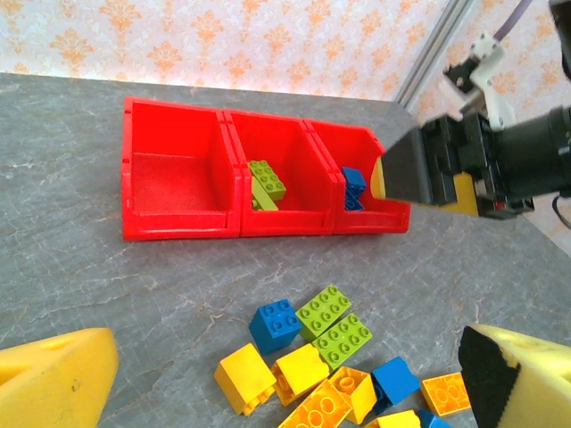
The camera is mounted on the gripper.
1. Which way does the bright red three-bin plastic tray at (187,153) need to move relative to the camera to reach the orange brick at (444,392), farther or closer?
Closer
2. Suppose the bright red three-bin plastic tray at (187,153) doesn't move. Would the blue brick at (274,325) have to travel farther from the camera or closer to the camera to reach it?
Farther
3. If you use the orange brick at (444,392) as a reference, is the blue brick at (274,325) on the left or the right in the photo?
Left
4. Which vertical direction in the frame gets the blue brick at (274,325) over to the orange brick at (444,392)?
Down
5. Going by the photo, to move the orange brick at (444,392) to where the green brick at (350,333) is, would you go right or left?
Left
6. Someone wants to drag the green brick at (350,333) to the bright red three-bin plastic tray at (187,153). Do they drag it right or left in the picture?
Left
